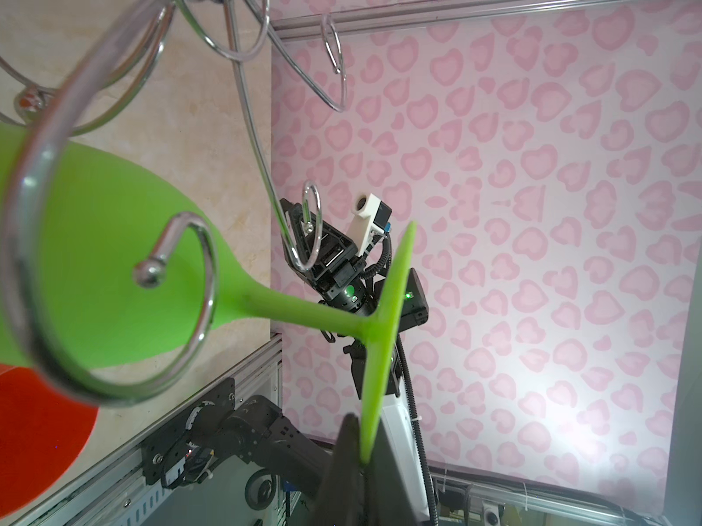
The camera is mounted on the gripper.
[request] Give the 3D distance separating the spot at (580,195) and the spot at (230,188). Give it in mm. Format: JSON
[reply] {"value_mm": 737}
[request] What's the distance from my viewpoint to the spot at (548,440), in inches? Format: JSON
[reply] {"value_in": 27.1}
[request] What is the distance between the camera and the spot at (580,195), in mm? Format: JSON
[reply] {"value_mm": 622}
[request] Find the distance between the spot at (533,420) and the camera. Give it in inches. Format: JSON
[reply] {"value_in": 27.4}
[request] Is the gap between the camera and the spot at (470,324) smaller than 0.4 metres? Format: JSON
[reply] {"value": false}
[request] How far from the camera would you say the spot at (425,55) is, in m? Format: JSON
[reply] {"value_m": 0.666}
